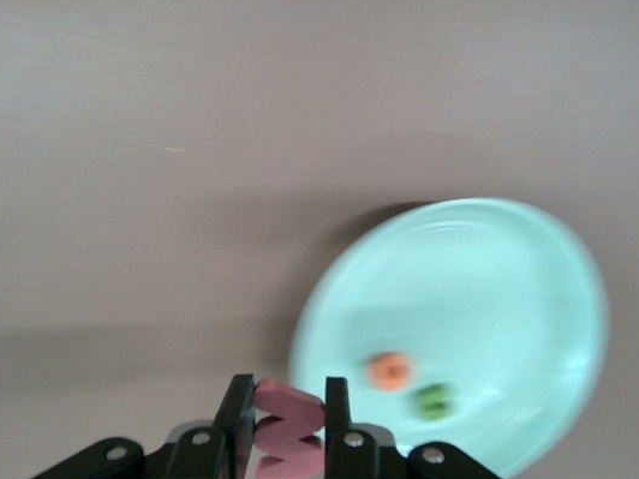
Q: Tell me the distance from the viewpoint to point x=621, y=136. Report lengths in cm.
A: Point x=621, y=136 sits about 30.0 cm away.
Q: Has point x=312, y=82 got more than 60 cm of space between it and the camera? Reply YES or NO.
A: NO
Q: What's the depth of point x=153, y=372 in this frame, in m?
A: Depth: 0.276 m.
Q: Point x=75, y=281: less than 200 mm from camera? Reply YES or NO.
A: NO
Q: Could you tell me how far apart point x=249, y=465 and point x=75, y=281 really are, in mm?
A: approx 154 mm
